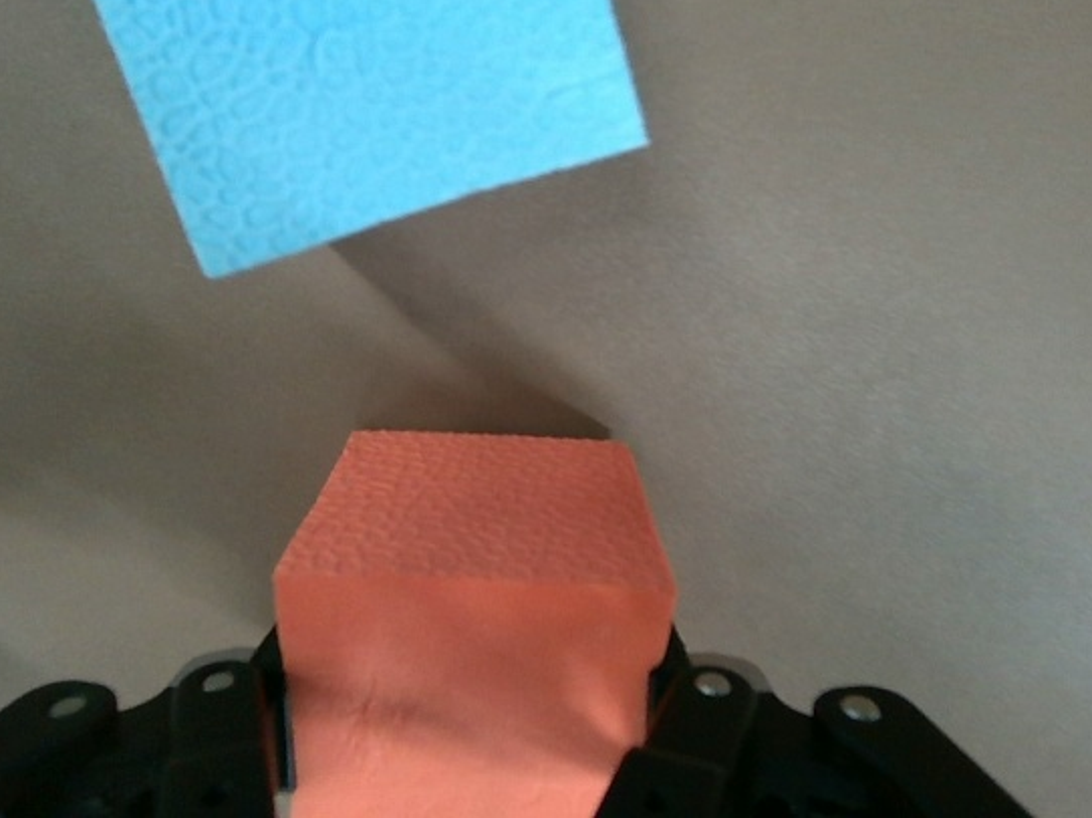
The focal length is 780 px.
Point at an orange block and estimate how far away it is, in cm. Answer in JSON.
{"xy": [476, 587], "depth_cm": 11.5}
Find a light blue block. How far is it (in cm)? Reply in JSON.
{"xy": [359, 37], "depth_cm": 9.3}
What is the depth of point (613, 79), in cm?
9.6
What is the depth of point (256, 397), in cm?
16.8
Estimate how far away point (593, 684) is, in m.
0.121
